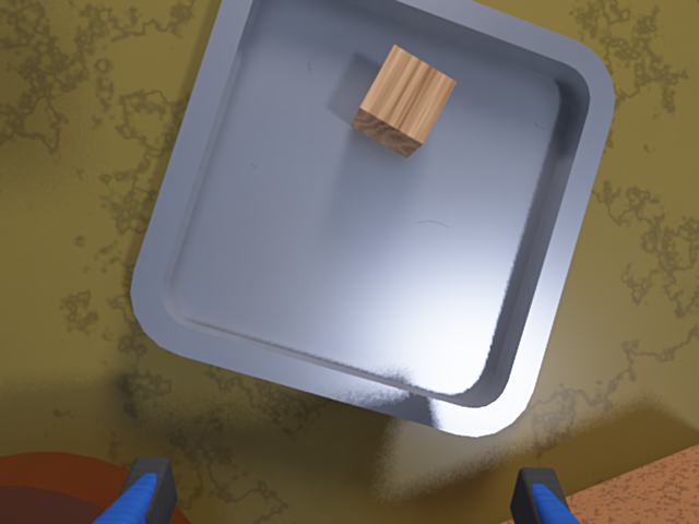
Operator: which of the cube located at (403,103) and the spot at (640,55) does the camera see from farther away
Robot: the spot at (640,55)
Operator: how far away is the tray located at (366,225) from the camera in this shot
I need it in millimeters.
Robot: roughly 163 millimeters
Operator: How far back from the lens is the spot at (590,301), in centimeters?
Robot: roughly 17.5 centimeters
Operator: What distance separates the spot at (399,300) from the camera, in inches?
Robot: roughly 6.5 inches
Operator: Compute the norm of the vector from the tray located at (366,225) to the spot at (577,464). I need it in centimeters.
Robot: roughly 10.3 centimeters
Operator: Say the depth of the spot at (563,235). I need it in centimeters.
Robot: roughly 15.9 centimeters
